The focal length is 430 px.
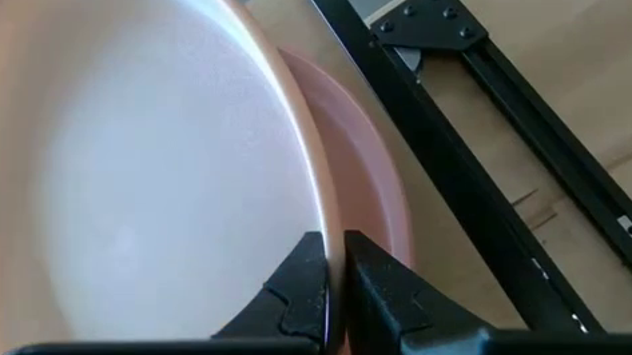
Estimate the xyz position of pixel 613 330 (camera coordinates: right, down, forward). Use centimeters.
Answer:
(17.2, 8.9, 25.8)

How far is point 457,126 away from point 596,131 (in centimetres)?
8.4

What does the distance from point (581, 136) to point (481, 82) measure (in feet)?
0.24

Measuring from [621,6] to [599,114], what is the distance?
0.08m

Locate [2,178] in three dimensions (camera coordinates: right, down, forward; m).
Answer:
(-0.135, 0.000, 0.177)

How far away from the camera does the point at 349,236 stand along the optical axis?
0.329 ft

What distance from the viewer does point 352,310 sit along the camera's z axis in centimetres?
8.7

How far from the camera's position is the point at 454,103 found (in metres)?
0.32

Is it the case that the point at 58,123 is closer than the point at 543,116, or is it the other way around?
the point at 58,123

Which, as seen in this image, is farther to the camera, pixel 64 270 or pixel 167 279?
pixel 64 270

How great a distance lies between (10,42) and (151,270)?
10.4cm

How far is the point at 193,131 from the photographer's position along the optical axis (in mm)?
135

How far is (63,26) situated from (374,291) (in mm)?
148

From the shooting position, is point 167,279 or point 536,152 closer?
point 167,279

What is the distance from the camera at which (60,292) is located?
16.7cm

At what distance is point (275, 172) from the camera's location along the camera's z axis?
121 millimetres

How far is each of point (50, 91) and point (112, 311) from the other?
3.51 inches

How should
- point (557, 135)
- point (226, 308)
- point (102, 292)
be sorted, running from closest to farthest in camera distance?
point (226, 308) < point (102, 292) < point (557, 135)

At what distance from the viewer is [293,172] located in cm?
11.7

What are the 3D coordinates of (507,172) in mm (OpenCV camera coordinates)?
(127, -3, 296)

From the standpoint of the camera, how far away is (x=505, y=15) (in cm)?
32.2

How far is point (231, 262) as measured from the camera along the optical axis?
0.434 feet

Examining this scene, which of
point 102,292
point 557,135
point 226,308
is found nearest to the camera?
point 226,308
